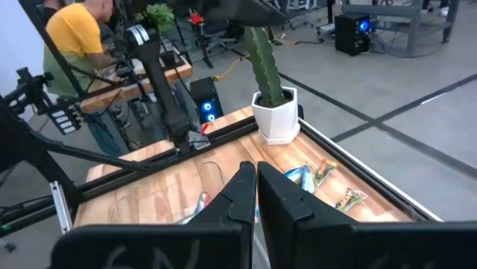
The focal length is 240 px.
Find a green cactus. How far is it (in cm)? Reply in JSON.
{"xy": [272, 97], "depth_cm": 69.5}
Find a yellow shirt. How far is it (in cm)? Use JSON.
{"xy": [74, 37], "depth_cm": 165.4}
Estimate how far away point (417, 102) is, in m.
2.144
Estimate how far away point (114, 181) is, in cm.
77.2
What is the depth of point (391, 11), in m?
2.919
